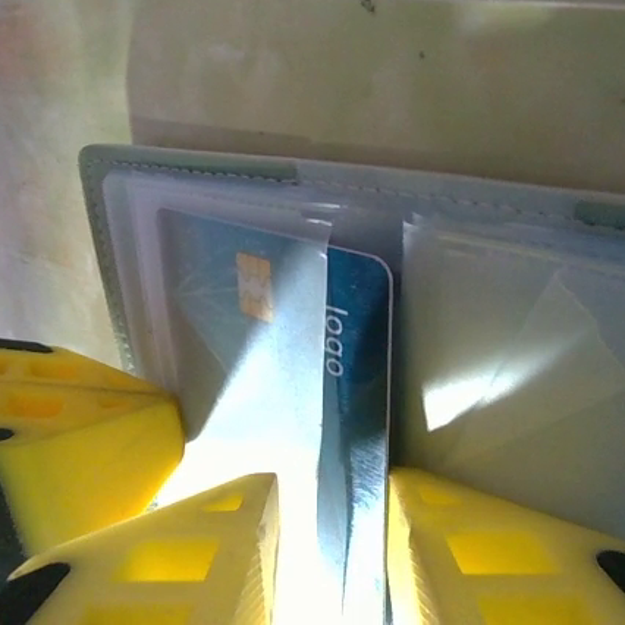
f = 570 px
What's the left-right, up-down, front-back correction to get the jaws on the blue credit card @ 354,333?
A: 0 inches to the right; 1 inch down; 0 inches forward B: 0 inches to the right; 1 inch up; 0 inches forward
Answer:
B
